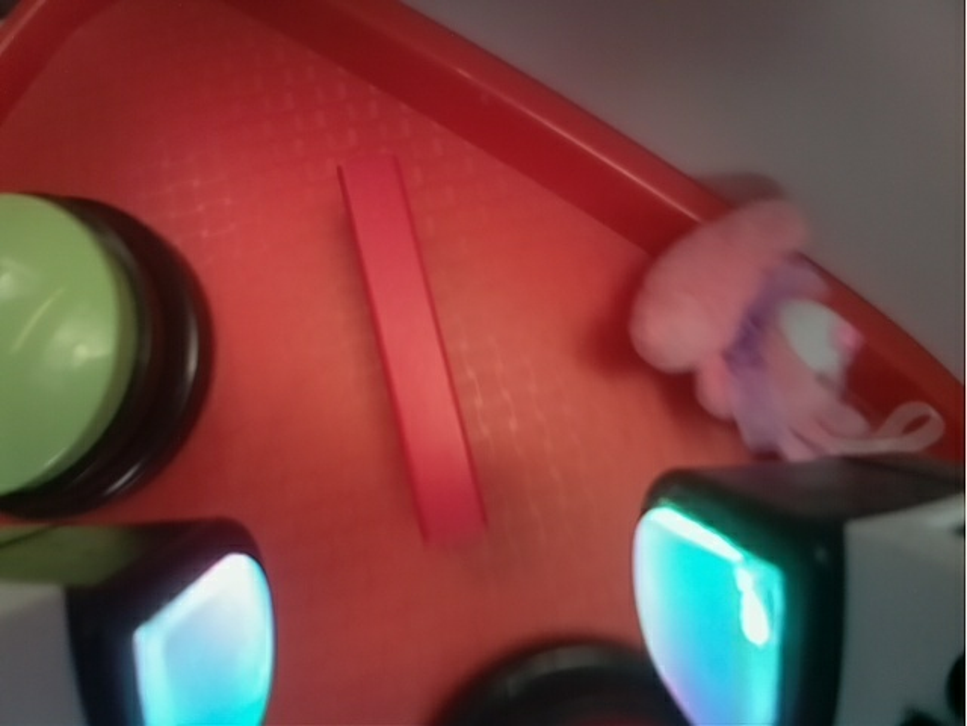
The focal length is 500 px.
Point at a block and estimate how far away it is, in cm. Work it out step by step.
Pixel: (410, 350)
Opposite edges: (368, 159), (456, 538)
Span in pixels = sqrt((456 - 368)^2 + (538 - 159)^2) = 389 px
Physical span ≈ 8.8 cm
Distance from the camera = focal length * physical span / span in pixels = 500 * 8.8 / 389 = 11.3 cm
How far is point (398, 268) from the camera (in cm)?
11.3
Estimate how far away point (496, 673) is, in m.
0.127
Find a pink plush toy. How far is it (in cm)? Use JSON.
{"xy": [750, 325], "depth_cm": 12.5}
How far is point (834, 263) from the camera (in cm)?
13.3
